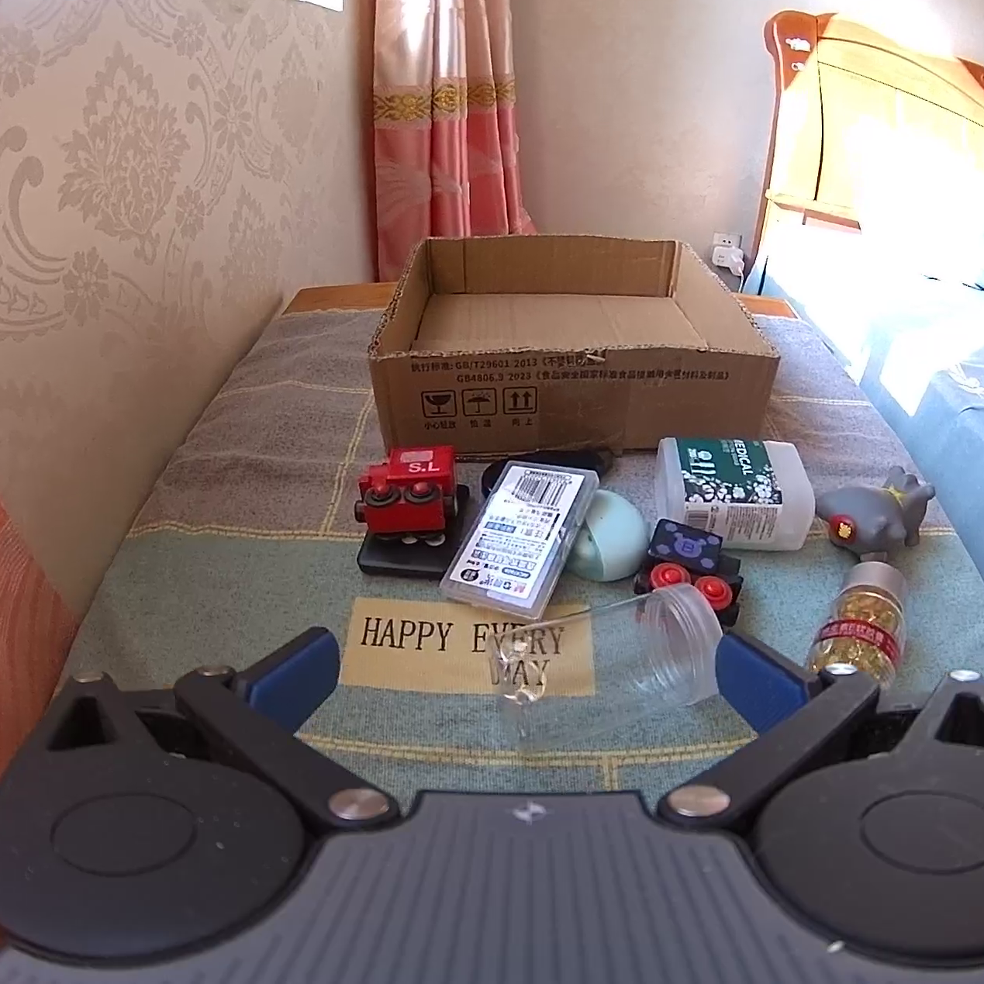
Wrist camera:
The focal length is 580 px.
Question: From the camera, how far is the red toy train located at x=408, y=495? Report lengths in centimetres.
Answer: Somewhere near 28.9 cm.

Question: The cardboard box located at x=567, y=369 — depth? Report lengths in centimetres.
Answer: 32.7 cm, roughly.

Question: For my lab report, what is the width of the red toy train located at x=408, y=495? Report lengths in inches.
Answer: My estimate is 2.0 in.

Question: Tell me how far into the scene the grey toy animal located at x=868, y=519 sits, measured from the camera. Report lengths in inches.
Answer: 11.0 in, roughly.

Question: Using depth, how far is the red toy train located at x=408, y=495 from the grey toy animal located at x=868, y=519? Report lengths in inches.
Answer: It comes to 9.8 in.

